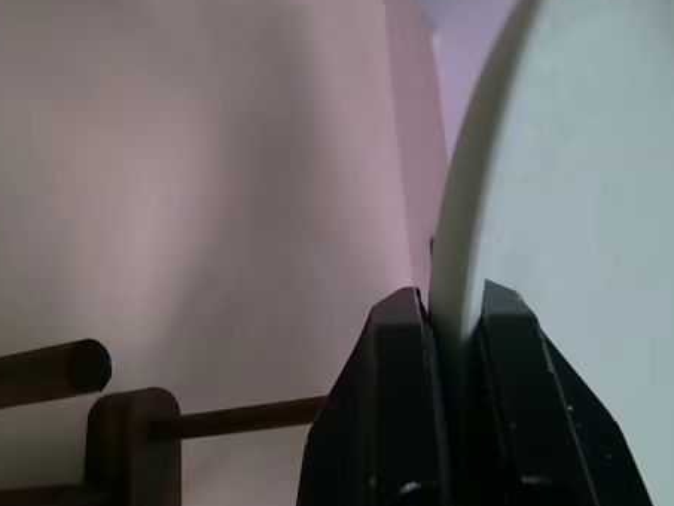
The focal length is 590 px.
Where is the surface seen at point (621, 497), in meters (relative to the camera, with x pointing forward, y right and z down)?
(0.057, 0.029, 0.025)

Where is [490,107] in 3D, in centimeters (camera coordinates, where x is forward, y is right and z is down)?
(7.6, 2.0, -1.9)

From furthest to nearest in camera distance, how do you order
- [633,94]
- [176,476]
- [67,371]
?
[176,476] → [633,94] → [67,371]

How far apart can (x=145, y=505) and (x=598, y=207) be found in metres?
0.164

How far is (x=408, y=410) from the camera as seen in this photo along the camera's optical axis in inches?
2.52

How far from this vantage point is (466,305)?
0.243 ft

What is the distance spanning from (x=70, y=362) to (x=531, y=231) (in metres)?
0.088

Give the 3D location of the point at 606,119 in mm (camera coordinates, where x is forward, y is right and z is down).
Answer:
(131, 62, -31)

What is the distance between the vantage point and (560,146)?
0.400ft

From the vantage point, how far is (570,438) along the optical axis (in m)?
0.061

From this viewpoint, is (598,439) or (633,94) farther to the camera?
(633,94)

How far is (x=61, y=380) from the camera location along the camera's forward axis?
0.327 feet

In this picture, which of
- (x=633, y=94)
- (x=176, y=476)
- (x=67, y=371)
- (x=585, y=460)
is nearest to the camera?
(x=585, y=460)

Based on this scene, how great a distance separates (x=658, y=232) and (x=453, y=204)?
3.85 inches

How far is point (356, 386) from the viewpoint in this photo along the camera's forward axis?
0.226 ft

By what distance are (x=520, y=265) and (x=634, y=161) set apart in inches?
1.98

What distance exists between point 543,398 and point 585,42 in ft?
0.294

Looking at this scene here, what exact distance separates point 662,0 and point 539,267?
0.073 m

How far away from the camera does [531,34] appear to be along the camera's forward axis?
7.6 cm

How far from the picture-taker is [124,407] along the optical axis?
0.195 meters

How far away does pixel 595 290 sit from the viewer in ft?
0.432

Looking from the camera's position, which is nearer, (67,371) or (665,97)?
(67,371)

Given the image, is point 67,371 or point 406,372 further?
point 67,371
